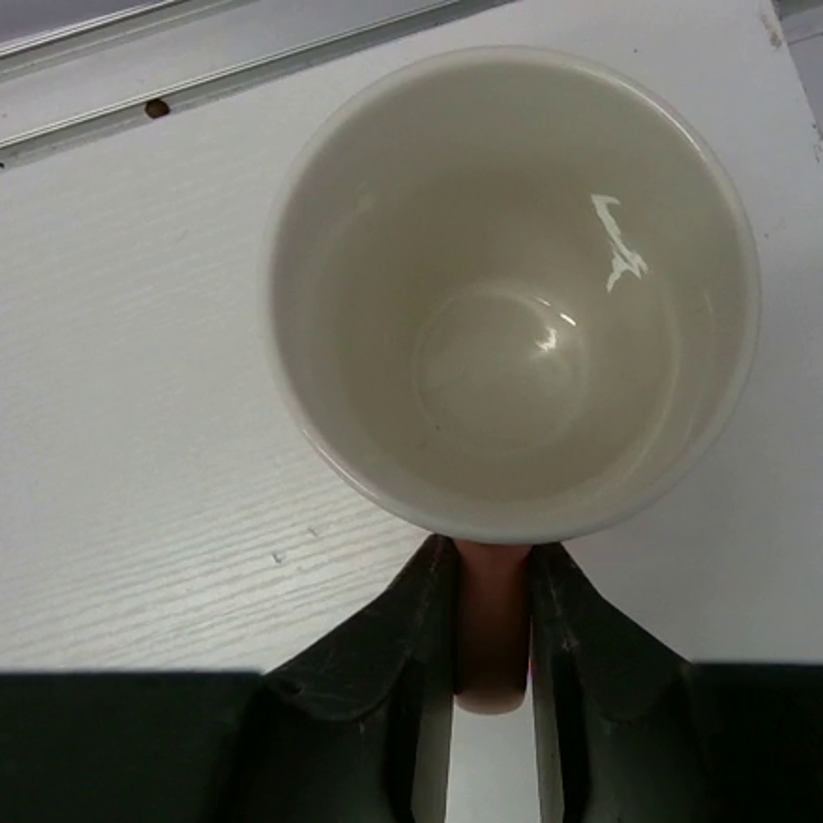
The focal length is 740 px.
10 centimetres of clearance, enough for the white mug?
yes

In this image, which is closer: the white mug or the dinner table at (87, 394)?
the white mug

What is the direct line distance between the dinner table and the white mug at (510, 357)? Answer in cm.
13.6 centimetres

